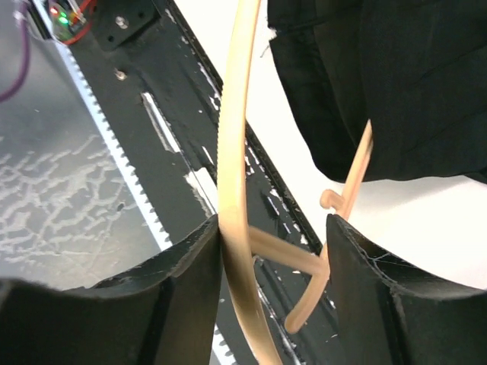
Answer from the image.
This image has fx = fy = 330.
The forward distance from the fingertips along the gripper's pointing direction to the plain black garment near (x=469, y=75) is 5.3 inches.
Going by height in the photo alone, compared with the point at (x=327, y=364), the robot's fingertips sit higher.
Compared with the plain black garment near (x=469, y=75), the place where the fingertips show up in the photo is lower.
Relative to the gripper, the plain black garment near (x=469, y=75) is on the right.
